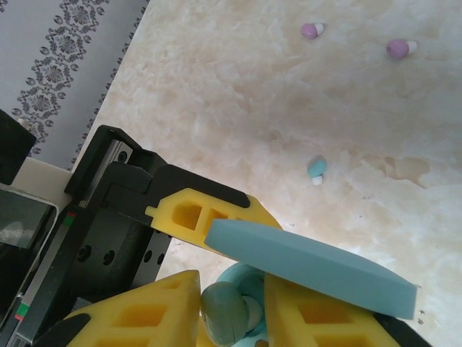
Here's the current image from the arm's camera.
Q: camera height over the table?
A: The camera is at 319mm.
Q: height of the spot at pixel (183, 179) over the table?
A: Its height is 232mm.
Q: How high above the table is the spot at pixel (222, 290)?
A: Its height is 235mm.
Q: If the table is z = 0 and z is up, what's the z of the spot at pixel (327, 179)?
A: Its height is 0mm.
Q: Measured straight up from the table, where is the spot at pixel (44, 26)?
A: Its height is 112mm.
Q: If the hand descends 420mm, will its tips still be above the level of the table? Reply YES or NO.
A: NO
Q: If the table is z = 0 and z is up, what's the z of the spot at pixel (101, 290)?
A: Its height is 232mm.
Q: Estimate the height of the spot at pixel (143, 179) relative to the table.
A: Its height is 240mm.
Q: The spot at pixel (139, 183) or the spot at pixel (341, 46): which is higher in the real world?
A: It's the spot at pixel (139, 183).
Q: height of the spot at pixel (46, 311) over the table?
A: It's 257mm up.
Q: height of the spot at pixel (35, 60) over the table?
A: It's 104mm up.
